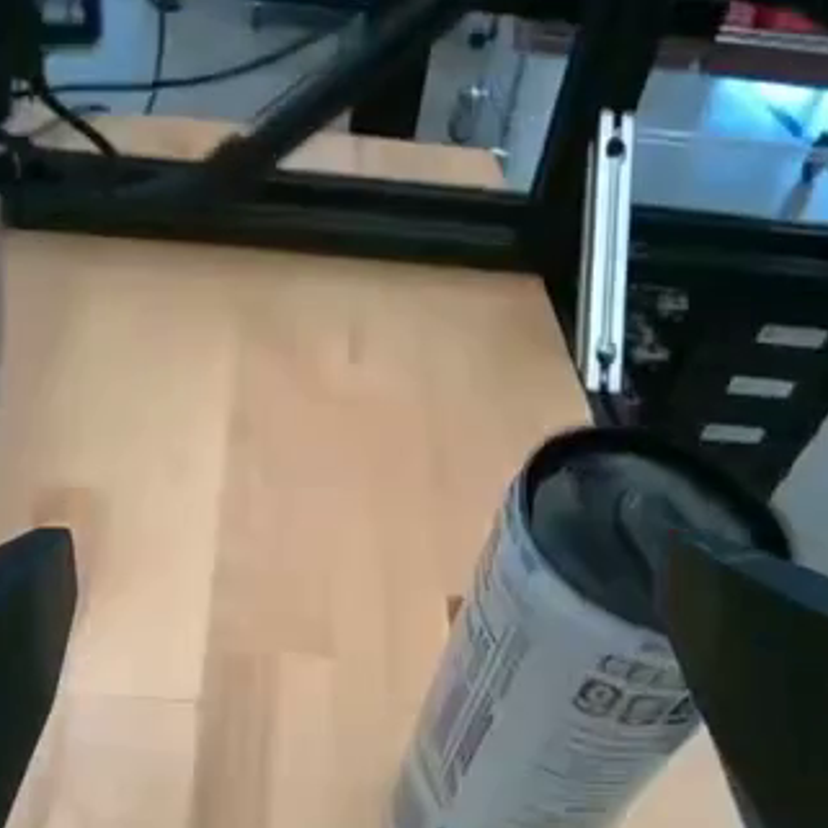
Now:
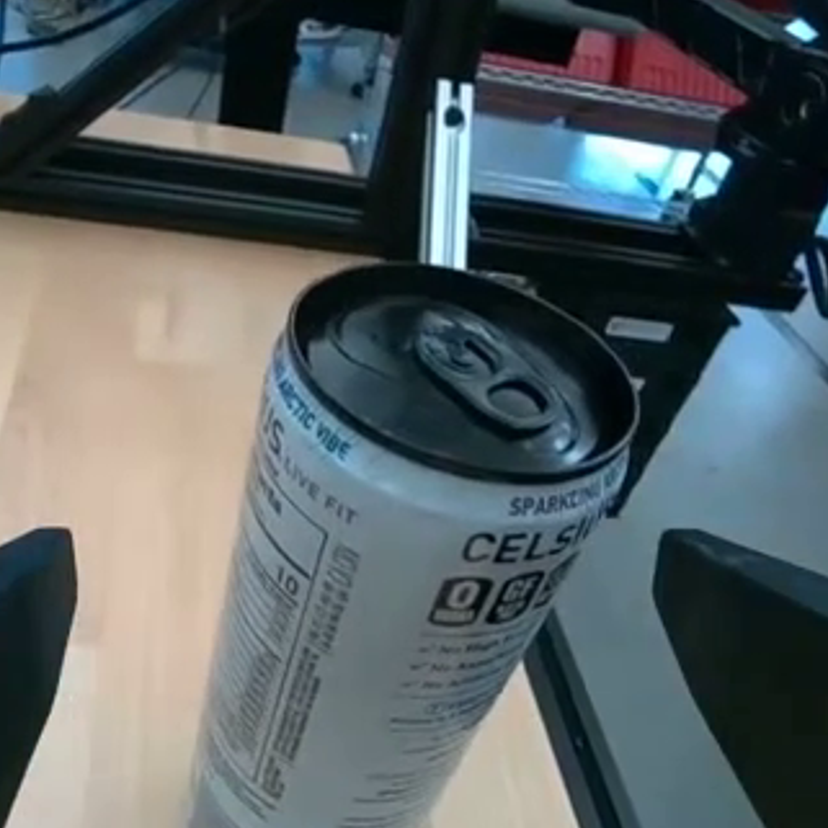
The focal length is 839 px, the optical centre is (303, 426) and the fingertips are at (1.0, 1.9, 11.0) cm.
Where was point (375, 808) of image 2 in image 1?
out of view
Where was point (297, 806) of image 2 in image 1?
[467, 811]
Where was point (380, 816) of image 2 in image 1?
out of view
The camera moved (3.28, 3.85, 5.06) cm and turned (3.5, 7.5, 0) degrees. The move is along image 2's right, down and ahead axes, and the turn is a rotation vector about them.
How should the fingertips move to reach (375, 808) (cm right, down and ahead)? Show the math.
Match in image 1: out of view, so can't triangulate
Estimated depth: about 15.2 cm
Right of the camera = (x - centre x) * depth / focal length = (375 - 303) * 15.2 / 839 = 1.3 cm
Down from the camera = (y - centre y) * depth / focal length = (808 - 426) * 15.2 / 839 = 6.9 cm
Offset = (right, down, depth) - fingertips = (1.3, 6.9, 15.2) - (1.0, 1.9, 11.0) = (0.3, 5.0, 4.2) cm
Between the fingers? no
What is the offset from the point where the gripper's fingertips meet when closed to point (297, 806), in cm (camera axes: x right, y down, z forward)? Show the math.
Match in image 1: (467, 811)
Lens distortion: small
Without the rotation = (467, 811) rotated by (-3.5, -7.5, 0) degrees = (358, 868)
Parallax in y = 868 - 806 = 62 px
Pixels from centre = 868 - 426 = 442 px
Depth = (focal length * move down - pixels from centre * move ahead) / parallax = (839 * 3.85 - 442 * 5.06) / 62 = (3230.15 - 2236.52) / 62 = 993.63 / 62 = 16.0 cm
Right of the camera = (x - centre x) * depth / focal length = (297 - 303) * 16.0 / 839 = -0.1 cm
Down from the camera = (y - centre y) * depth / focal length = (806 - 426) * 16.0 / 839 = 7.2 cm
Offset = (right, down, depth) - fingertips = (-0.1, 7.2, 16.0) - (1.0, 1.9, 11.0) = (-1.1, 5.3, 5.0) cm
Between the fingers? no
